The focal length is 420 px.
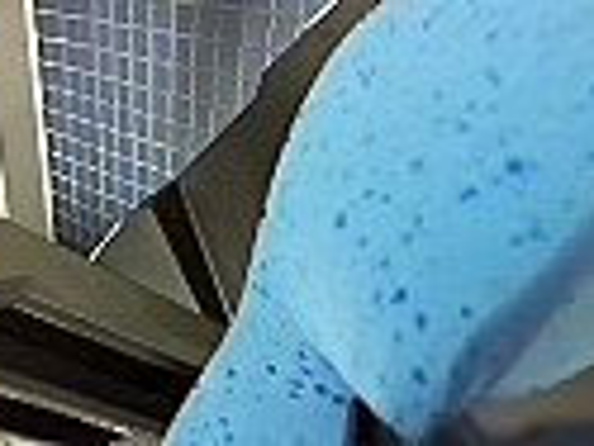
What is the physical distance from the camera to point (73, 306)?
9.24 inches

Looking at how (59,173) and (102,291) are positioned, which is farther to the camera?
(59,173)

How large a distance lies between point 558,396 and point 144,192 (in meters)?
0.821

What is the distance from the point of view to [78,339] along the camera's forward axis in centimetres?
26.2

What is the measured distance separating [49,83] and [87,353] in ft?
3.027

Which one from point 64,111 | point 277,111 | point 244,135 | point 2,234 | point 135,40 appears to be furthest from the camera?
point 64,111

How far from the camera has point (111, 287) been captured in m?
0.245

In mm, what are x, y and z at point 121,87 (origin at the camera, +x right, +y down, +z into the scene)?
(-350, -271, 848)

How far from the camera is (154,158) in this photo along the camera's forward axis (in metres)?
0.854

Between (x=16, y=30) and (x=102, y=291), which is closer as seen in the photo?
(x=102, y=291)

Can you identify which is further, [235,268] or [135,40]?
[135,40]

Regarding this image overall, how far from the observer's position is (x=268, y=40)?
2.109ft

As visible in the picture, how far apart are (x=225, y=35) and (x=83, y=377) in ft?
1.966

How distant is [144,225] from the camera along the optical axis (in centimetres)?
49.4

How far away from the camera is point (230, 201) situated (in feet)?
1.494

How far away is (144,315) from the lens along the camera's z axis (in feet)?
0.828

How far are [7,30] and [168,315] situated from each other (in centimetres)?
97.6

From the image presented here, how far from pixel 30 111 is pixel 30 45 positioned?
0.150 metres

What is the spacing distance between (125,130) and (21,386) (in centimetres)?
75.1

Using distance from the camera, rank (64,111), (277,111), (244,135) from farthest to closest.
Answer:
1. (64,111)
2. (244,135)
3. (277,111)

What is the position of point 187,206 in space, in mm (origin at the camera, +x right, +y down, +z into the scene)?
(-131, -20, 509)

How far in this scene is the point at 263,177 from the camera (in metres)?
0.411

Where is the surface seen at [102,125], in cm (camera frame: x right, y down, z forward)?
(-41.7, -20.9, 91.2)
